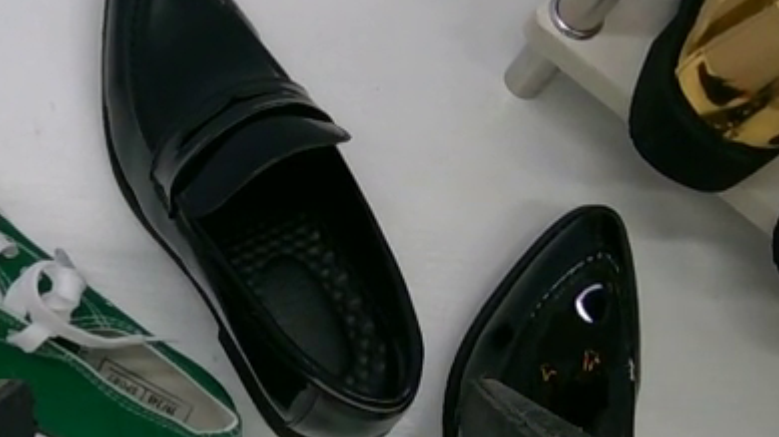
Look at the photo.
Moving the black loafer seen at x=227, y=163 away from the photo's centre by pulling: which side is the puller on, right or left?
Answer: left
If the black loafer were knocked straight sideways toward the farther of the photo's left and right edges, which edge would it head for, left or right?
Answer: right
